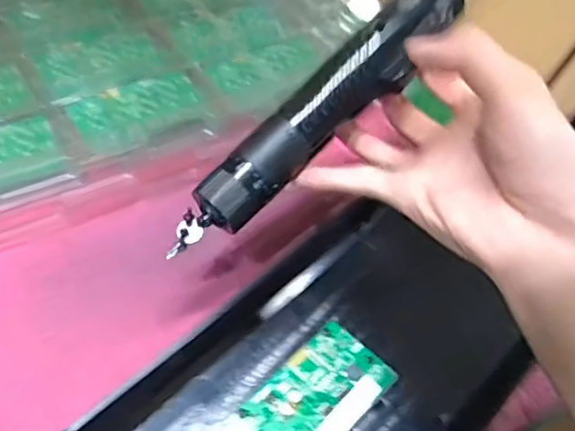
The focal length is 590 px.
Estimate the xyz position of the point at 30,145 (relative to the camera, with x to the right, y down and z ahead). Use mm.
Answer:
(-175, -47, 390)

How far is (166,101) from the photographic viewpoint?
1.438 feet

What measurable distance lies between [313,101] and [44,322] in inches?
7.87

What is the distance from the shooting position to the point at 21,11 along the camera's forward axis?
488 millimetres

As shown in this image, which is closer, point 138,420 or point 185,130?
point 138,420

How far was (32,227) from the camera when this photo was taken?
0.366m

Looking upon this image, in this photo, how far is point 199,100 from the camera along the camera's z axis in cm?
43.9

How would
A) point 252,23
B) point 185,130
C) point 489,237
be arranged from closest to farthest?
1. point 489,237
2. point 185,130
3. point 252,23

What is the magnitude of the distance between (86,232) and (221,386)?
0.437 feet

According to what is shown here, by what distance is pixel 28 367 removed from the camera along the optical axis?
314 millimetres

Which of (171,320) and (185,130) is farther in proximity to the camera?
(185,130)

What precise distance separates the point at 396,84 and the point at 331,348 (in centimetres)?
15.4

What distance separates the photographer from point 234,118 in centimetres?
42.7

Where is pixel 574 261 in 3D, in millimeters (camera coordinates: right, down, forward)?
(114, 19, 252)

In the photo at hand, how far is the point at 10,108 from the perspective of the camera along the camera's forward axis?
0.416 m

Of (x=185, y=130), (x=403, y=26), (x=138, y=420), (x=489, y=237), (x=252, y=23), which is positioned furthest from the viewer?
(x=252, y=23)

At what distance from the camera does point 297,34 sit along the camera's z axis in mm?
519

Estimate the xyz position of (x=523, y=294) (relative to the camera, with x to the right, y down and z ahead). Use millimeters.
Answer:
(100, 34, 266)

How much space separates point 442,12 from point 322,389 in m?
0.225

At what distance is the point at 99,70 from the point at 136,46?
4.0 cm

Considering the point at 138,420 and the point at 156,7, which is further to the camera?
the point at 156,7

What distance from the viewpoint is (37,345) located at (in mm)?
324

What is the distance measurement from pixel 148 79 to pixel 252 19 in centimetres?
12.1
